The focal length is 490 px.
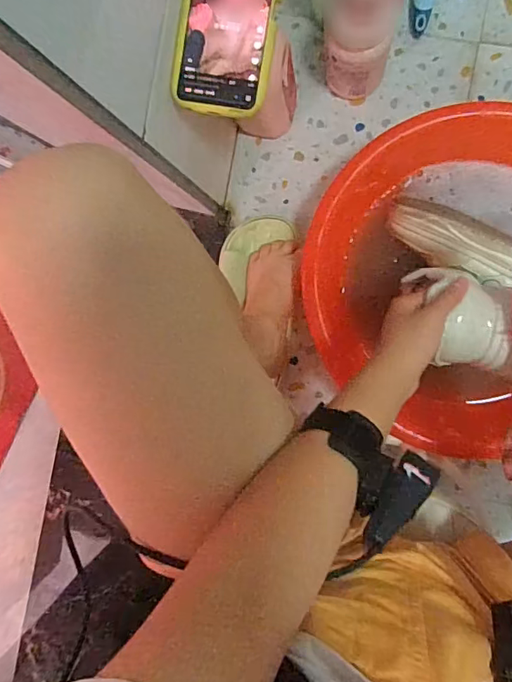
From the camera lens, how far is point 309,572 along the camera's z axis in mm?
303

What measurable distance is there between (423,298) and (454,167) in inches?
10.16

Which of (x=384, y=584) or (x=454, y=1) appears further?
(x=454, y=1)

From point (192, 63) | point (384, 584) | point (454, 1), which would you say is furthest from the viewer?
point (454, 1)

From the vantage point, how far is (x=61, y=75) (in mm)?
284

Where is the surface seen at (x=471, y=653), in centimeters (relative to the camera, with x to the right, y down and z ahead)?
(13.2, 18.8, 29.7)

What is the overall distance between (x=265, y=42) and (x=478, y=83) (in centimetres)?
36.2

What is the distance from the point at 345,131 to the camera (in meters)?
0.63

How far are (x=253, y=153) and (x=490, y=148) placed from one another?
0.999 feet

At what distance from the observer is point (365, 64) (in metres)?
0.56

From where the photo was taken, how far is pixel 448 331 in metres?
0.42

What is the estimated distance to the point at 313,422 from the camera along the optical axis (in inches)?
13.75

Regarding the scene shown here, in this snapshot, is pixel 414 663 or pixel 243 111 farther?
pixel 243 111

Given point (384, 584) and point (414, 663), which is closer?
point (414, 663)

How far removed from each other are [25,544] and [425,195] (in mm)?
815

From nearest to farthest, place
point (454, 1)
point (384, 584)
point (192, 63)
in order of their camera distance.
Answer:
point (384, 584)
point (192, 63)
point (454, 1)

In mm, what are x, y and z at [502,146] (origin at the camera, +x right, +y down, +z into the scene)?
(302, -237, 558)

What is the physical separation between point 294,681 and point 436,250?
1.510ft

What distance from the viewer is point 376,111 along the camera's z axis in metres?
0.62

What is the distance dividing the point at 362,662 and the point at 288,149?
577 millimetres

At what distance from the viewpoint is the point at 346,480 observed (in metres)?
0.33

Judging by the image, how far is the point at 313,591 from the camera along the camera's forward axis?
30.2cm

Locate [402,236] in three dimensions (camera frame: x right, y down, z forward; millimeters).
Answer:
(183, -130, 581)
